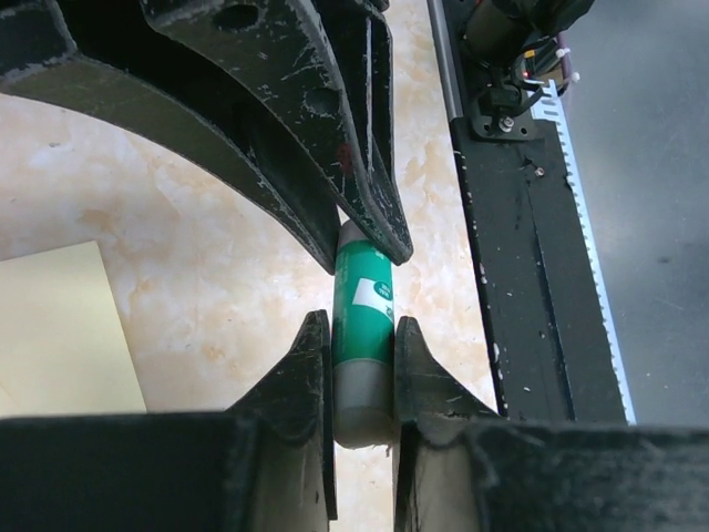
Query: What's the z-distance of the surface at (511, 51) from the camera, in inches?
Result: Roughly 16.5 inches from the viewpoint.
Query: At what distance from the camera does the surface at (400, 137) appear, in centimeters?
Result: I'd estimate 40.8 centimeters.
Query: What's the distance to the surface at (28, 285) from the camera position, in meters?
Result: The camera is 0.289 meters from the surface at (28, 285).
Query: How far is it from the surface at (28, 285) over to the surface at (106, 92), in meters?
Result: About 0.249 meters, straight-line.
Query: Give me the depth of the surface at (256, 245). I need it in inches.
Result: Close to 13.4 inches.
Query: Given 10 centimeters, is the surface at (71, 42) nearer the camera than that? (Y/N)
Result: Y
